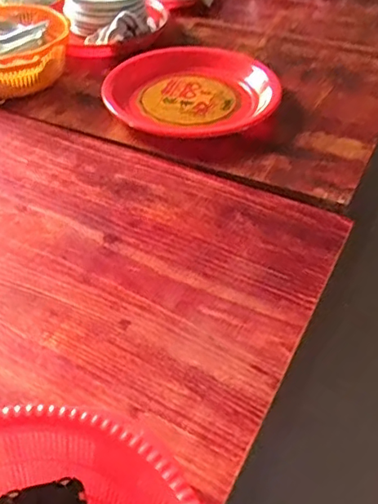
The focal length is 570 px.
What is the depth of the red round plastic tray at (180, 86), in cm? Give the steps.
Opposite edges: (101, 92), (281, 92)
Actual span: about 27.1 cm
Span in the image = 281 - 101 = 180 px
Distance from the camera = focal length * actual span / span in the image = 570 * 27.1 / 180 = 85.8 cm
